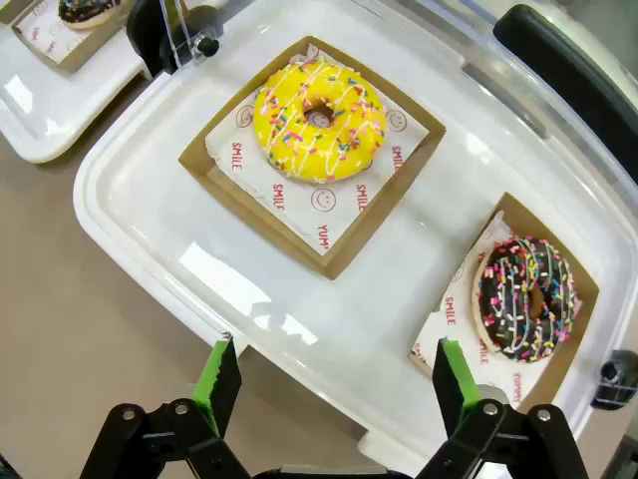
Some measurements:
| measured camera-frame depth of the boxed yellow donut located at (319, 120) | 243 mm. |
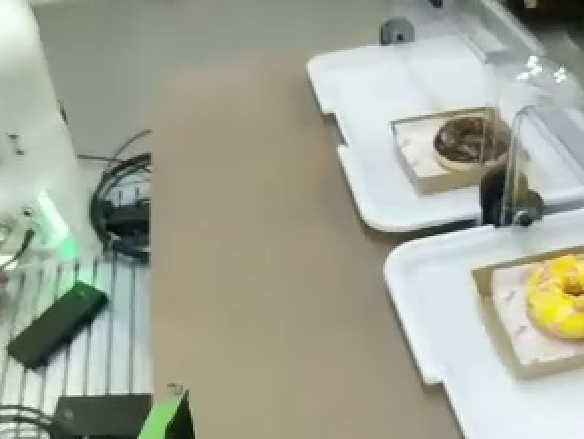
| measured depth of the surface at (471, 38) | 753 mm. |
